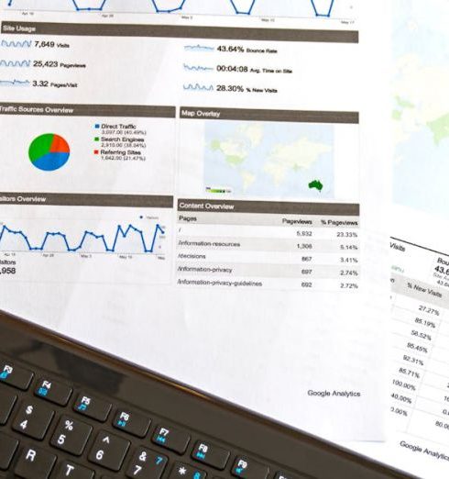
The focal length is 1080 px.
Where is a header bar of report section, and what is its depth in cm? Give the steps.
Position in the image: (269, 206)
Opposite edges: (178, 205), (359, 210)
Apparent size = sqrt((359 - 178)^2 + (210 - 205)^2) = 181 px
Actual size ≈ 9.1 cm
Depth = focal length * actual size / apparent size = 1080 * 9.1 / 181 = 54.3 cm
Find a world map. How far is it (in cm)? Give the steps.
Position in the image: (269, 159)
Opposite edges: (204, 155), (333, 163)
Apparent size = sqrt((333 - 204)^2 + (163 - 155)^2) = 129 px
Actual size ≈ 6.5 cm
Depth = focal length * actual size / apparent size = 1080 * 6.5 / 129 = 54.4 cm
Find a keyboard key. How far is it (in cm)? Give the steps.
Position in the image: (109, 451)
Opposite edges: (91, 450), (126, 451)
Apparent size = sqrt((126 - 91)^2 + (451 - 450)^2) = 35 px
Actual size ≈ 1.6 cm
Depth = focal length * actual size / apparent size = 1080 * 1.6 / 35 = 49.4 cm
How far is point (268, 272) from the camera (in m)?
0.54
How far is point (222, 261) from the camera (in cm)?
53.9
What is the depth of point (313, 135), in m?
0.55
